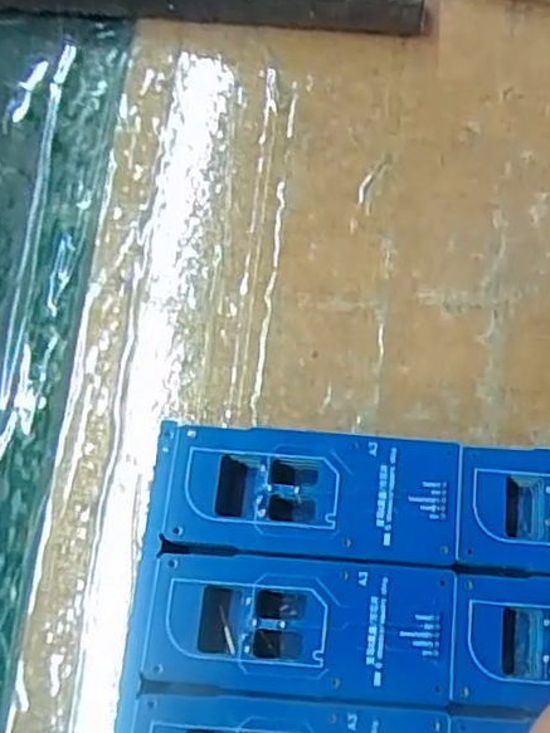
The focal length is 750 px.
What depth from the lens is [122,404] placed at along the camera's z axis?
27.2cm

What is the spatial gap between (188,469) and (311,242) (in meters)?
0.10

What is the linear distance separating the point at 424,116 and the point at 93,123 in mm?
130

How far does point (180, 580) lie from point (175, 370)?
0.257ft

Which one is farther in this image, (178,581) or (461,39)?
(461,39)

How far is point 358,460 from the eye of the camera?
0.24 meters

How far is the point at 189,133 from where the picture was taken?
311 millimetres

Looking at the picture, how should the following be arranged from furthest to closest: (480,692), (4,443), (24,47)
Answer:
(24,47), (4,443), (480,692)

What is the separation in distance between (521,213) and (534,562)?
136mm

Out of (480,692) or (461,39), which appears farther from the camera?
(461,39)

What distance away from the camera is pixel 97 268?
0.964 ft

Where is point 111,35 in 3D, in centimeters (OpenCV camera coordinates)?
(-6.4, -13.2, 33.9)

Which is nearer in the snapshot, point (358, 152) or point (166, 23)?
point (358, 152)

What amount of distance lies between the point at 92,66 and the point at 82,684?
24.0 centimetres

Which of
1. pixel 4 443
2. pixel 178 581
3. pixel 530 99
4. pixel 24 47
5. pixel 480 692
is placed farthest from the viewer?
pixel 24 47

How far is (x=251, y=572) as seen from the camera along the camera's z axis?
22.6cm

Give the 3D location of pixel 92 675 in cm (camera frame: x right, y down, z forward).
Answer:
(-5.7, 9.9, 23.7)

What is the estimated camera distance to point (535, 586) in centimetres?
21.5

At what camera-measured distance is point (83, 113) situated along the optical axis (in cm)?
32.4

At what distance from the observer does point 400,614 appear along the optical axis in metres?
0.22

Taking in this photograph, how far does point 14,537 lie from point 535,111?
25.2cm

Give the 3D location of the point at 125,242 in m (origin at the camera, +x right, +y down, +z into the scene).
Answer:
(-0.053, -0.044, 0.296)

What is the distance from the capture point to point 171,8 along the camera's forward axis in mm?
329
